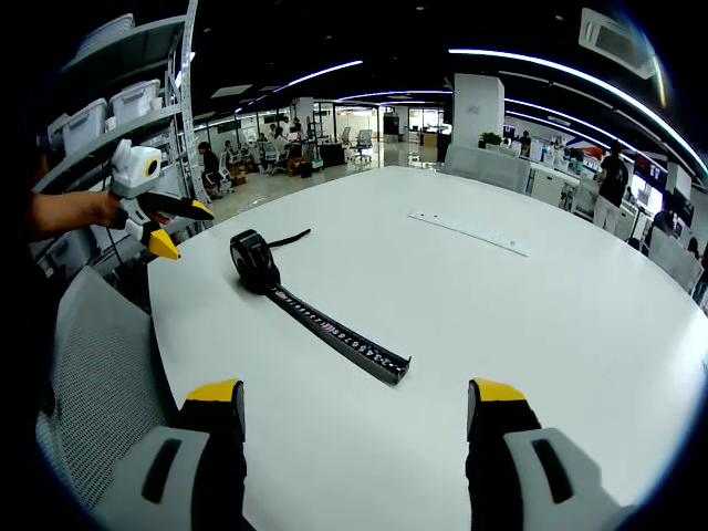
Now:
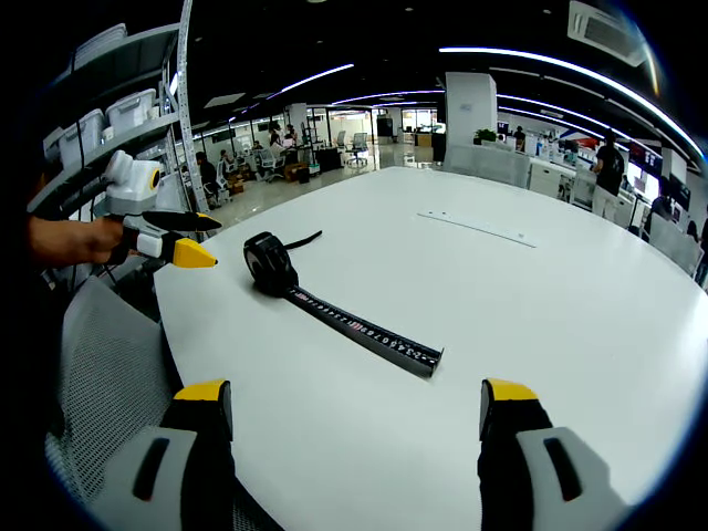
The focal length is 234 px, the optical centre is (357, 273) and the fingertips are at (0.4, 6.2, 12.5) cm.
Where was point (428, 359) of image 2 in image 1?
[395, 367]
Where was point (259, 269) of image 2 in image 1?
[243, 266]
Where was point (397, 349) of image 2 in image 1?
[366, 353]
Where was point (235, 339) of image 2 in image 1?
[216, 333]
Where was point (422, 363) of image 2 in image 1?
[388, 370]
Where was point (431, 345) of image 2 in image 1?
[402, 352]
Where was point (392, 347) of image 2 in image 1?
[360, 352]
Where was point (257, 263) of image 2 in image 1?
[241, 260]
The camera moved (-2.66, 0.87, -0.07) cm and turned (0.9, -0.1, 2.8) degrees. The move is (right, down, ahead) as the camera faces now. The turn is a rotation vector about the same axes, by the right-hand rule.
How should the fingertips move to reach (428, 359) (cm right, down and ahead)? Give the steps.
In image 1: (395, 367)
Lens distortion: too large to triangulate
Estimated depth ≈ 21.1 cm
Right of the camera ≈ 7.0 cm
Down from the camera ≈ 8.4 cm
From the fingertips = (right, down, depth) − fingertips = (7.0, 8.4, 21.1) − (0.4, 6.2, 12.5) = (6.6, 2.2, 8.6) cm
Is that point where the fingertips would close? no
